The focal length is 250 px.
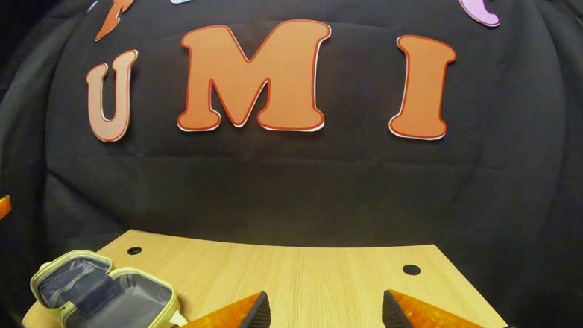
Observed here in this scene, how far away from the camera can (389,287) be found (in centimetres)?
46.4

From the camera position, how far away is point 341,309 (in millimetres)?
404

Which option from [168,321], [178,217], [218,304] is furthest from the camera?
[178,217]

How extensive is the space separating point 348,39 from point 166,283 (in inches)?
28.50

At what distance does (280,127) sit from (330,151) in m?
0.14

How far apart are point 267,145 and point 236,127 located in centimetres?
9.1

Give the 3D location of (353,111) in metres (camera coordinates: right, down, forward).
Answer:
(0.140, -0.143, 0.538)

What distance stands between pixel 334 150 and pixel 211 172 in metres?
0.33

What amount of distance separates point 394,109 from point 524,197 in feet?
1.75

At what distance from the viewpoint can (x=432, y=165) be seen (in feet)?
1.84

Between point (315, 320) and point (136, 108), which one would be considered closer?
point (315, 320)

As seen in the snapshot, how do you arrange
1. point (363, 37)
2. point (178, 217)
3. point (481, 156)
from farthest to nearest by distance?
point (178, 217), point (481, 156), point (363, 37)

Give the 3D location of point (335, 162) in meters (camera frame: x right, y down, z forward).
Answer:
(0.107, -0.004, 0.584)

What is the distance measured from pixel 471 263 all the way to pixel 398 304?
80.6cm

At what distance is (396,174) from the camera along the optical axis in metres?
0.58

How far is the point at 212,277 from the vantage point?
528mm

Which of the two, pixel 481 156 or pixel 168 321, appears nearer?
pixel 168 321

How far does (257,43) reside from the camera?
1.637ft

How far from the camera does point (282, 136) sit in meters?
0.57

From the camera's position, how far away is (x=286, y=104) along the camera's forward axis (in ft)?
1.78

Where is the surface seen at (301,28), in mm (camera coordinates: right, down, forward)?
(11, -363, 480)

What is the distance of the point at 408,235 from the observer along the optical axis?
640mm

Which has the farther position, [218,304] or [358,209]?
[358,209]
